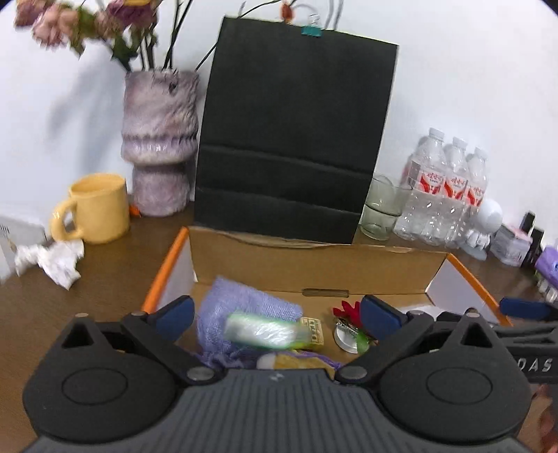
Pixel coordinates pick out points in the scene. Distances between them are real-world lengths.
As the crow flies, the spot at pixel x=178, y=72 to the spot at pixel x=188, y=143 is 0.116 metres.
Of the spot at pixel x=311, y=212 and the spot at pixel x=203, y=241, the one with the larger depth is the spot at pixel x=311, y=212.
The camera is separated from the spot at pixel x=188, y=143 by 0.377 metres.
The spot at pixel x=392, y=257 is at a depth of 0.287 metres.
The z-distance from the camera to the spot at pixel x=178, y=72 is 0.300 metres.
